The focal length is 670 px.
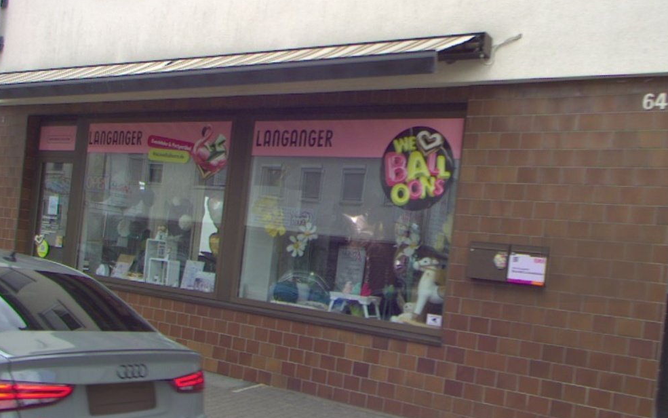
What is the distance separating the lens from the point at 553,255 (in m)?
5.63

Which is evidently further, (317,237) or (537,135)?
(317,237)

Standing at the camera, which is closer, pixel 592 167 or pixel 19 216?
pixel 592 167

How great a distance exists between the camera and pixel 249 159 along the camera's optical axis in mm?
7843

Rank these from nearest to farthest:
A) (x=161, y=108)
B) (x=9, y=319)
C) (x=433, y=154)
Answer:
1. (x=9, y=319)
2. (x=433, y=154)
3. (x=161, y=108)

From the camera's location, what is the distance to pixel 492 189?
240 inches

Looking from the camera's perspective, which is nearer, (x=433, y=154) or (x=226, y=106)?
(x=433, y=154)

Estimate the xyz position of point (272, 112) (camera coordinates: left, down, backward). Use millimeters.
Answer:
(688, -1044, -7758)

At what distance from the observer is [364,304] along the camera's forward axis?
701 centimetres

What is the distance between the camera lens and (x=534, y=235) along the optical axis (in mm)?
5876

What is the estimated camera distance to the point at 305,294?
8004 millimetres

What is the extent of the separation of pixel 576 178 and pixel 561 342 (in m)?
1.35

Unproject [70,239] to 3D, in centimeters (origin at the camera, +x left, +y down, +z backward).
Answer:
(366, 42, -943)

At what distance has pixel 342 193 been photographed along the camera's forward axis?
15481 mm

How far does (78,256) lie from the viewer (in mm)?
9330

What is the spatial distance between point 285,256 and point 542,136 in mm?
3668

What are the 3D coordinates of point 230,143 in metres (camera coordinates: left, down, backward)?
(1.21, -0.73, -8.03)

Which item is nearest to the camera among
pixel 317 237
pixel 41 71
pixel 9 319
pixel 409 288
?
pixel 9 319

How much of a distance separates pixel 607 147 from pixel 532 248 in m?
1.01

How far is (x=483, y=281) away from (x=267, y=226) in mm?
3019

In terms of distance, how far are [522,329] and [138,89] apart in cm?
438

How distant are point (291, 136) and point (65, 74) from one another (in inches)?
128

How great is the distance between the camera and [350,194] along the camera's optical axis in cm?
1537
